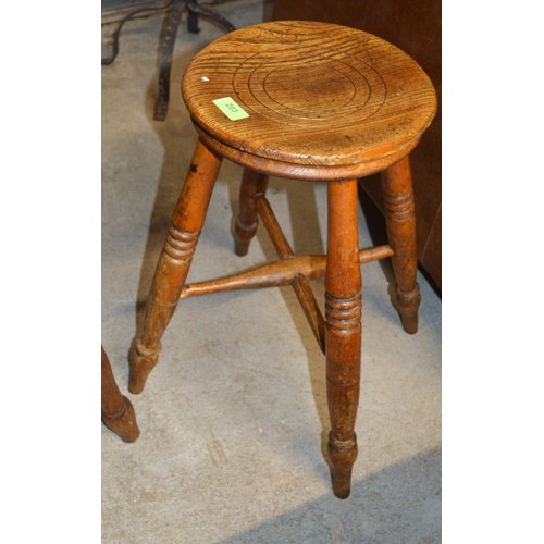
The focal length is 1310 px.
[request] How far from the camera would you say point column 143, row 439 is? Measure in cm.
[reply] 184cm.
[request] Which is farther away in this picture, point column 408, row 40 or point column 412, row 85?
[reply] Point column 408, row 40.
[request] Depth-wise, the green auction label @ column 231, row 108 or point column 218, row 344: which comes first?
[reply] The green auction label @ column 231, row 108.
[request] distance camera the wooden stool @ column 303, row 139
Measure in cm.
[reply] 150cm.
